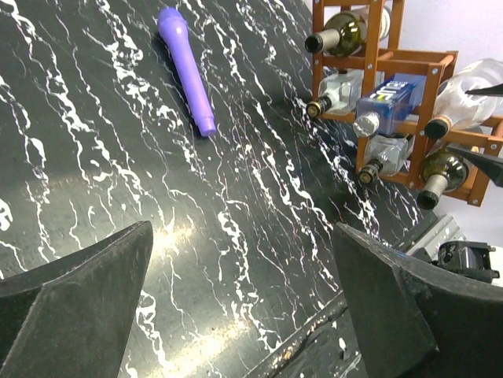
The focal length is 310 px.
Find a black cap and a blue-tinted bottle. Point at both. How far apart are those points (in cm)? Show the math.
Black cap: pixel (437, 127), depth ≈ 43.6 cm
Blue-tinted bottle: pixel (383, 109), depth ≈ 48.0 cm
Gap in the image plane ≈ 7.0 cm
Depth gap = 48.0 - 43.6 = 4.4 cm
Distance = sqrt(gap in the image plane^2 + depth gap^2) = sqrt(7.0^2 + 4.4^2) = 8.3 cm
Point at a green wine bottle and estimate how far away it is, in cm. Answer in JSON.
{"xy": [343, 37], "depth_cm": 52.9}
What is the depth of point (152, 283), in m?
0.371
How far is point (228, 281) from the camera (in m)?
0.420
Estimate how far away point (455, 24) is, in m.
0.673
